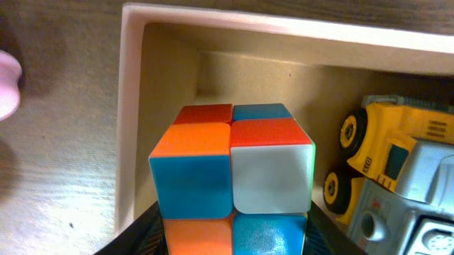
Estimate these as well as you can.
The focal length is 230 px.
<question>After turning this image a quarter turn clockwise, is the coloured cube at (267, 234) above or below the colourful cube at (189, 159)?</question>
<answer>Below</answer>
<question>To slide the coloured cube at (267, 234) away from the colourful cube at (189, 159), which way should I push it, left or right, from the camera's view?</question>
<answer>Right</answer>
